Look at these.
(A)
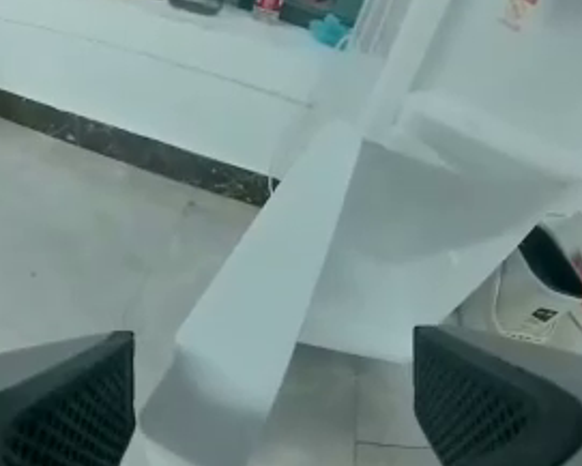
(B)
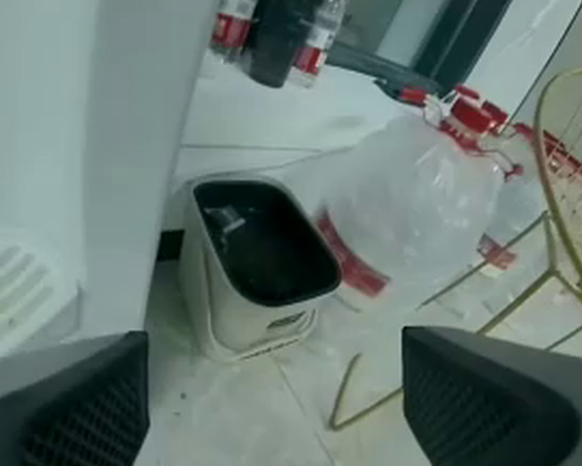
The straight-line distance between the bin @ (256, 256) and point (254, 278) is 4.8 centimeters.
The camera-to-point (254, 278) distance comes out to 54.5 centimeters.
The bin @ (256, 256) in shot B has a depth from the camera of 57.9 centimeters.
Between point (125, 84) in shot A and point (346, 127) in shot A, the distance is 55.9 centimeters.
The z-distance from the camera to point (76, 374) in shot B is 6.2 centimeters.
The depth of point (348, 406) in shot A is 52.8 centimeters.
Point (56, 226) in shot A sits 56.6 centimeters from the camera.
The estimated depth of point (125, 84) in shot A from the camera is 60.9 centimeters.
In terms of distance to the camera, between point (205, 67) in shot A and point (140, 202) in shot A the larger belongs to point (140, 202) in shot A.
